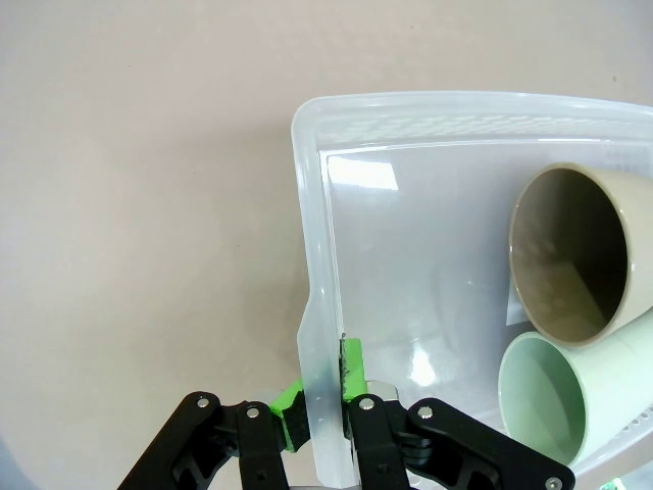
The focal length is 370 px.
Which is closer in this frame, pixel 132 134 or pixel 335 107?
pixel 335 107

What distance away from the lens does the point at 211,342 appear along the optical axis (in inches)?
9.56

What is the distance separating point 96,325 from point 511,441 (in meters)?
0.283

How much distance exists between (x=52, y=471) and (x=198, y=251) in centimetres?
38.1

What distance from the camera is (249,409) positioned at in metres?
0.105

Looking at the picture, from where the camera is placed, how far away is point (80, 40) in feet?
0.640

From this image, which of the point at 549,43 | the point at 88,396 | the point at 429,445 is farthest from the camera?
the point at 88,396

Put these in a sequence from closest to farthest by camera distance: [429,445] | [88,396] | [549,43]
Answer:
[429,445] → [549,43] → [88,396]

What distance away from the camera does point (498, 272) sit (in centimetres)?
19.3

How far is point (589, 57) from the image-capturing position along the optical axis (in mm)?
183

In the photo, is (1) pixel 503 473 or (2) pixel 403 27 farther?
(2) pixel 403 27

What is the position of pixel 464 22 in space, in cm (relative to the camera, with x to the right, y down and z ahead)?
(8.5, -13.9, 18.6)

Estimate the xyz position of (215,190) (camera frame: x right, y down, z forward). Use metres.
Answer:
(-0.068, -0.037, 0.218)

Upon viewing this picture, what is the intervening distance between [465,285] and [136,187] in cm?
21.3

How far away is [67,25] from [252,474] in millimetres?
308

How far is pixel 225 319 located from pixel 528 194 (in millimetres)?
198

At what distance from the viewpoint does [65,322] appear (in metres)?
0.248

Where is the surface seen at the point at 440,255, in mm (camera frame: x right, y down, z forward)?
(61, 3, 190)

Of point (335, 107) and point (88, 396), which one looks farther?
point (88, 396)

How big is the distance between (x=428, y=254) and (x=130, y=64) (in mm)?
223

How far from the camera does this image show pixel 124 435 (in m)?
0.272

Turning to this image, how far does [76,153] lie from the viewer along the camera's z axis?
0.215m

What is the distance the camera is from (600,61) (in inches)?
7.20
